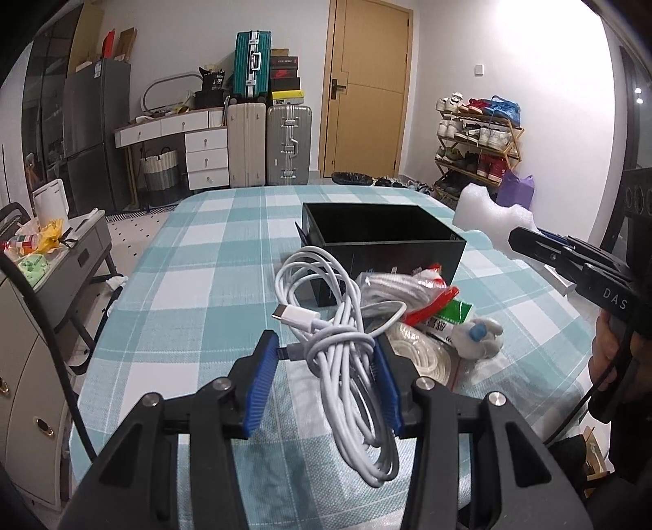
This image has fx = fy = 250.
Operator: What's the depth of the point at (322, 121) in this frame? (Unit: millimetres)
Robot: 2124mm
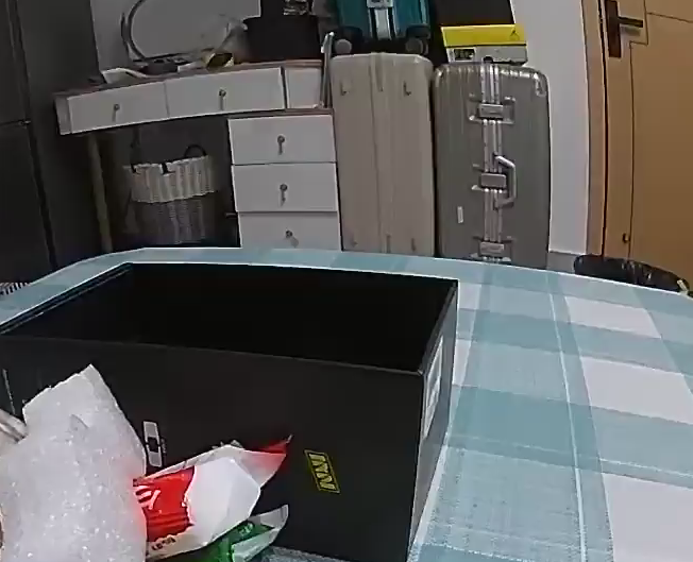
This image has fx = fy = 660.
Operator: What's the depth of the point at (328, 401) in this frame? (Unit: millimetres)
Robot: 200mm
